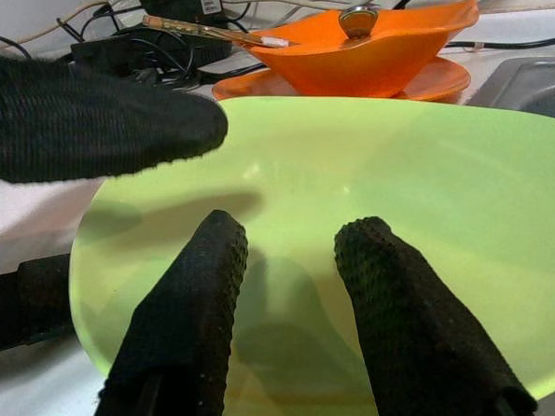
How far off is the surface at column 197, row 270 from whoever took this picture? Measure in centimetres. 7.4 cm or so.
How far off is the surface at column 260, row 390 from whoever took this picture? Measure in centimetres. 8.8 cm or so.
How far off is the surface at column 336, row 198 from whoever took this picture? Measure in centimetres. 19.0 cm or so.
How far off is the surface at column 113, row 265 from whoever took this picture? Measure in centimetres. 14.2 cm or so.
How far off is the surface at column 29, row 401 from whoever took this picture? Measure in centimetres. 11.6 cm or so.
